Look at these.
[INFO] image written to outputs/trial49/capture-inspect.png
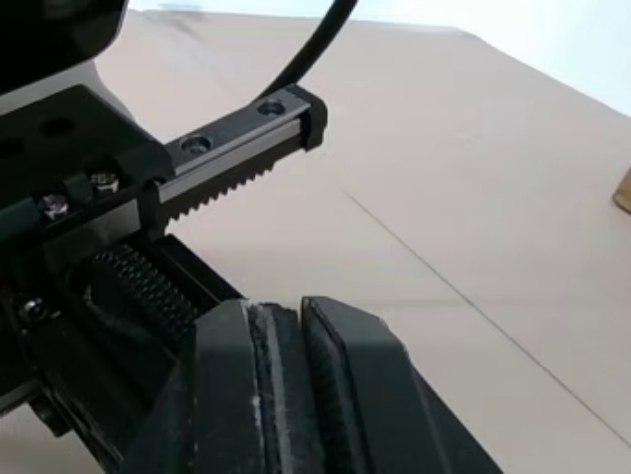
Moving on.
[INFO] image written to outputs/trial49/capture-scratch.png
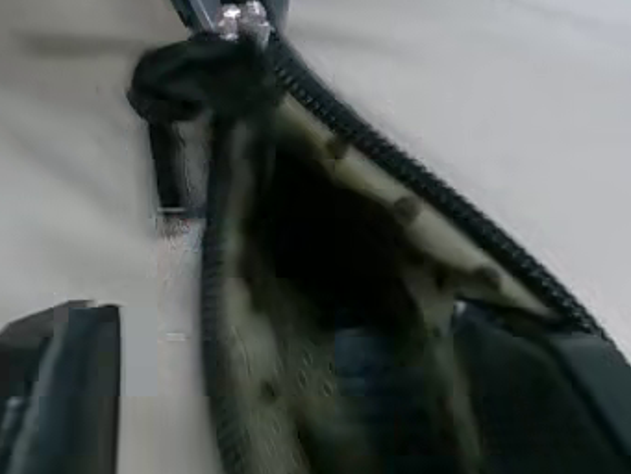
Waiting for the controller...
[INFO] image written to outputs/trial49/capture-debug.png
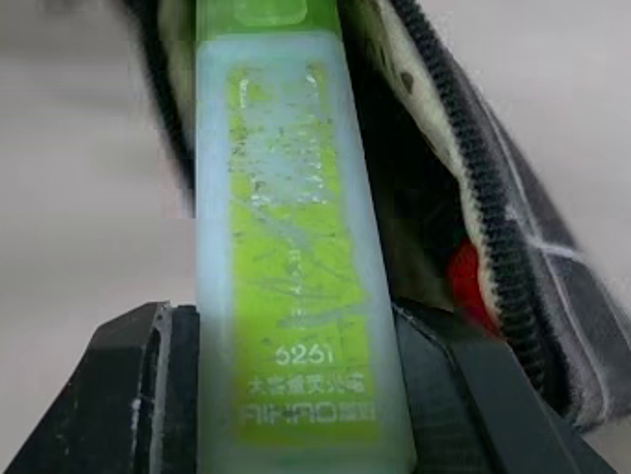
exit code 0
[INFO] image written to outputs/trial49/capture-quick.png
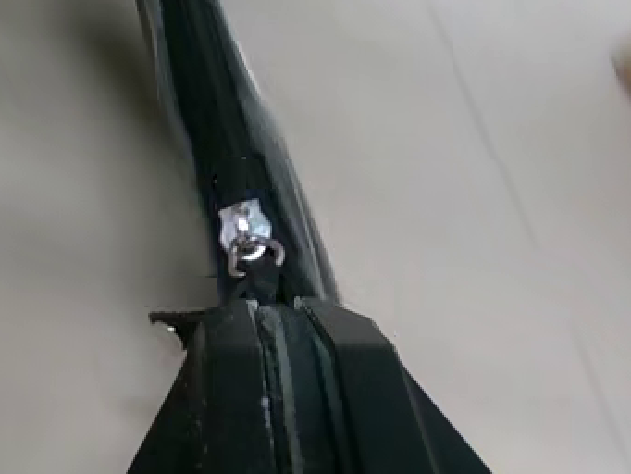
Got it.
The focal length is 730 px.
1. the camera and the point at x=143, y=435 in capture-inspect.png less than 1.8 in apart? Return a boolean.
false
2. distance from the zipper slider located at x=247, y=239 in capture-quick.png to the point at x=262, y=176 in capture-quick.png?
0.5 in
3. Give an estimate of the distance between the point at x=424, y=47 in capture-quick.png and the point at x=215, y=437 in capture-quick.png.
15.7 in
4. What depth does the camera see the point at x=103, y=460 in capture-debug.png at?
2.4 in
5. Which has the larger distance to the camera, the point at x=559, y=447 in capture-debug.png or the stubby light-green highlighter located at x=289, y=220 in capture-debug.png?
the stubby light-green highlighter located at x=289, y=220 in capture-debug.png
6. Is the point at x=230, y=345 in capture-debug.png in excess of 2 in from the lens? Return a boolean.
true
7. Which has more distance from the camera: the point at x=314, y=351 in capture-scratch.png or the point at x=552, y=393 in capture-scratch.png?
the point at x=314, y=351 in capture-scratch.png
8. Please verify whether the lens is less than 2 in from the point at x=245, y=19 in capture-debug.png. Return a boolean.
false
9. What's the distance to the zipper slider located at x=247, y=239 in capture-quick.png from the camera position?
4.4 in
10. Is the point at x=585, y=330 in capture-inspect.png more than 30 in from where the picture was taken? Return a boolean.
false
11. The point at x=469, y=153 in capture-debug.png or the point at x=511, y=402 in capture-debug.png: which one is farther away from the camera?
the point at x=469, y=153 in capture-debug.png
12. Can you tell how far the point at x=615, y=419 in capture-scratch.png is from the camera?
2.8 in
